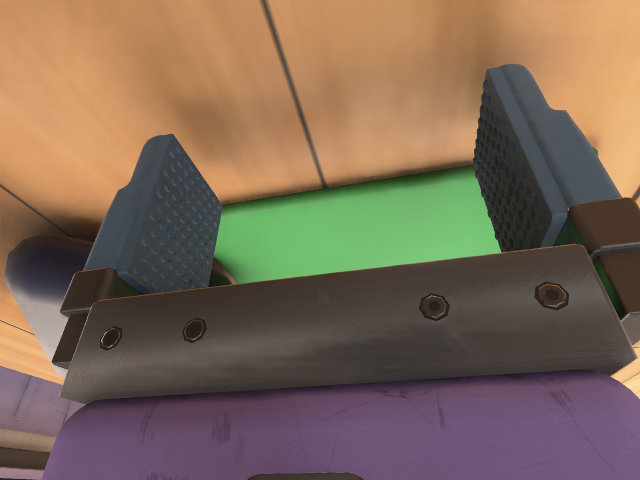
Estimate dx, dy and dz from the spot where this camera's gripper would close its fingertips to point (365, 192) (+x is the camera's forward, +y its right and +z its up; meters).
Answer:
(0.034, 0.016, -0.010)

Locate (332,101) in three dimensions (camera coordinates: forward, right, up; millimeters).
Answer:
(133, 4, 49)

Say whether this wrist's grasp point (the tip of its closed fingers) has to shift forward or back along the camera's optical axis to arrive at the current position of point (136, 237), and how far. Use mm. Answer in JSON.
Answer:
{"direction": "back", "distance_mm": 30}

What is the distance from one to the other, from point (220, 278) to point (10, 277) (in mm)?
91

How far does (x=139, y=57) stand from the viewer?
119 mm

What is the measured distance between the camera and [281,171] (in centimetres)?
16.1

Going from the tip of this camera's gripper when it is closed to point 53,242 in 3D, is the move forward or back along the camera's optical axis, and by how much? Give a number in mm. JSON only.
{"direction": "forward", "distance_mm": 49}

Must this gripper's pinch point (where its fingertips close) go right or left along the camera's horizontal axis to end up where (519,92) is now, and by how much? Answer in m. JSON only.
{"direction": "right", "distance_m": 0.046}

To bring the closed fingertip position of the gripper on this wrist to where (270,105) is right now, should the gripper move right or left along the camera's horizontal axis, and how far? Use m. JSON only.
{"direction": "left", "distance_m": 0.021}

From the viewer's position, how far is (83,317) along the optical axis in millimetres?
87

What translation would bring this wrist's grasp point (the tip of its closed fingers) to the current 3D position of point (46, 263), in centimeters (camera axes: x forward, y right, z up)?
(4.3, -12.7, -4.1)

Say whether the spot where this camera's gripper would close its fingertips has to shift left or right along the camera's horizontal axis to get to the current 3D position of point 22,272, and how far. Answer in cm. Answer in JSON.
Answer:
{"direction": "left", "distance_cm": 13.5}

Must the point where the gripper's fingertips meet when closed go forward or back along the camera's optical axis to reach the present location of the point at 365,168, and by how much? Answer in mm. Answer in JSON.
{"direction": "forward", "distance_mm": 32}

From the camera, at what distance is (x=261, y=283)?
0.073m

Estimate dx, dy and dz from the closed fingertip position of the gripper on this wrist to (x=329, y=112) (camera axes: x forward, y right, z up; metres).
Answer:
(0.009, 0.000, 0.016)

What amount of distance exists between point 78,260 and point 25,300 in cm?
3.1

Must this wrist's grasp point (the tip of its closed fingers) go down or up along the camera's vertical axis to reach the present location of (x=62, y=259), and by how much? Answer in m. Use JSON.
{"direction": "down", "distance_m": 0.040}

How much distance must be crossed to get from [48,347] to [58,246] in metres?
0.100

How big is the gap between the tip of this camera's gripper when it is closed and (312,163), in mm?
31

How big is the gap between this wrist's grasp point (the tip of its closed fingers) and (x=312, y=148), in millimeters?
25
